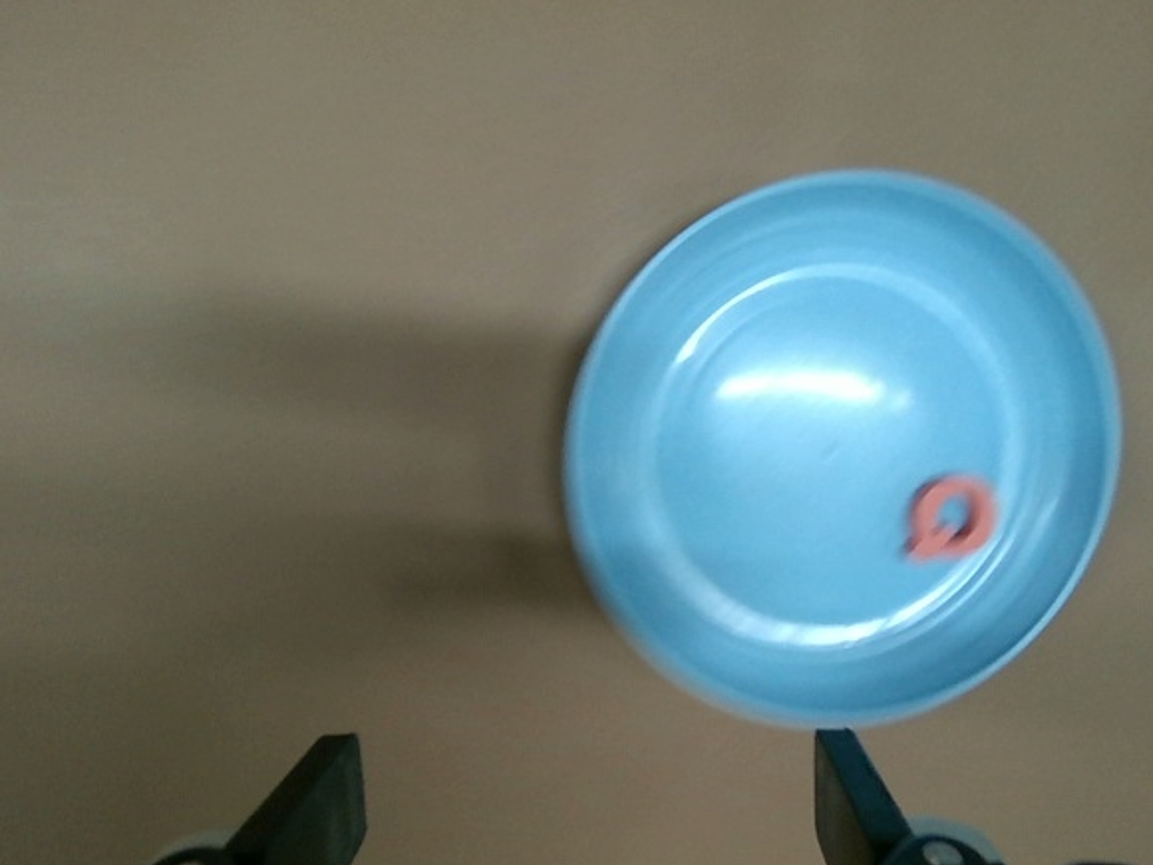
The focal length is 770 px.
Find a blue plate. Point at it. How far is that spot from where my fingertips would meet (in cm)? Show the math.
Where the fingertips would meet: pixel (589, 740), depth ≈ 16.4 cm
Blue plate: pixel (694, 378), depth ≈ 28.6 cm
Ahead = object depth - fingertip depth = 28.6 - 16.4 = 12.2 cm
Right of the fingertips ≈ 3.1 cm
Down from the fingertips ≈ -9.0 cm
Distance = √(ahead² + right² + down²) = √(12.2² + 3.1² + (-9.0)²) = 15.5 cm
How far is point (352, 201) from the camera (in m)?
0.276
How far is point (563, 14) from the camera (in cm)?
27.1
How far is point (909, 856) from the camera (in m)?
0.104
